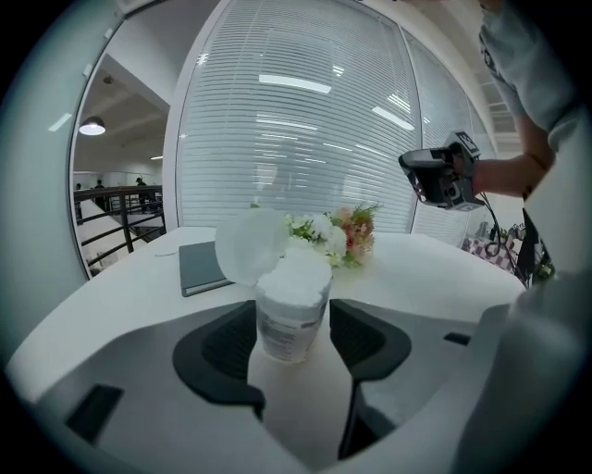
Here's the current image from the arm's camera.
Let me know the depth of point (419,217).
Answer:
0.655 meters.
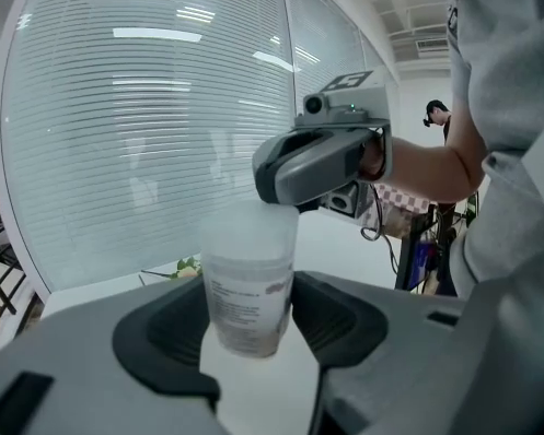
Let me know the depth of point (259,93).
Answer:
0.565 meters.
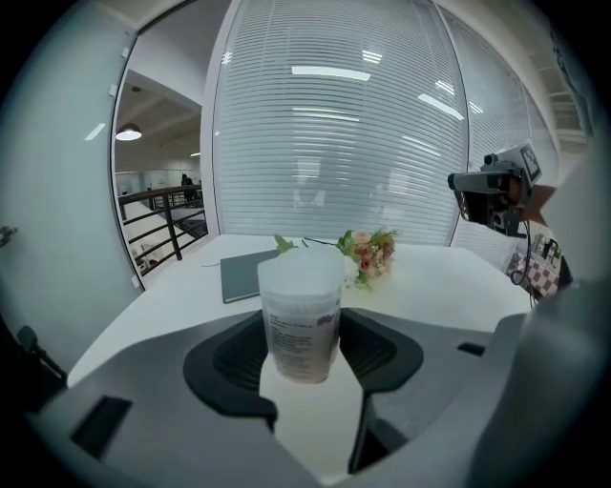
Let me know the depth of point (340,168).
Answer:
0.467 meters.
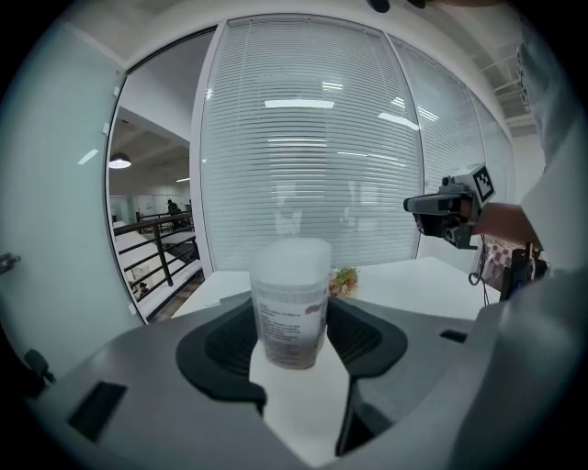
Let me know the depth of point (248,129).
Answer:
0.483 meters.
